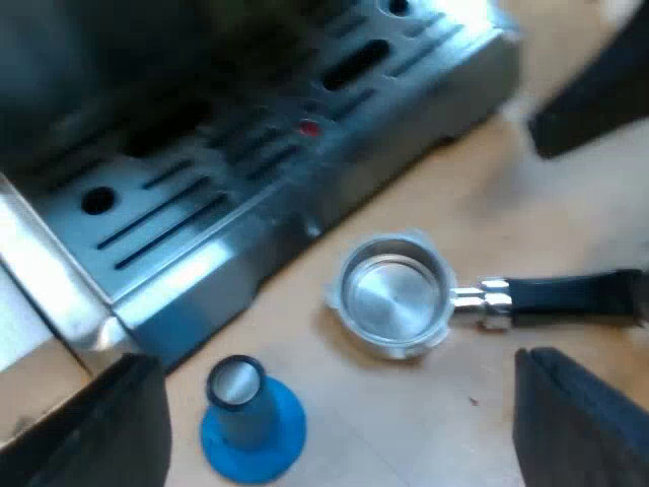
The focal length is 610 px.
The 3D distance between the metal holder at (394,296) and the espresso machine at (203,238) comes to 4.1 inches.
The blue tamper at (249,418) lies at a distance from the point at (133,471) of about 6.1 inches.
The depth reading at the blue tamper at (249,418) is 9.8 inches.
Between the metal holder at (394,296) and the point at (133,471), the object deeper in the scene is the metal holder at (394,296).
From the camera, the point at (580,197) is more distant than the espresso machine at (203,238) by 3.2 inches.
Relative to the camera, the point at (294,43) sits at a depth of 14.7 inches.
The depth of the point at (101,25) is 12.6 inches.
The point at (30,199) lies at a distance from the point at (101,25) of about 3.8 inches.
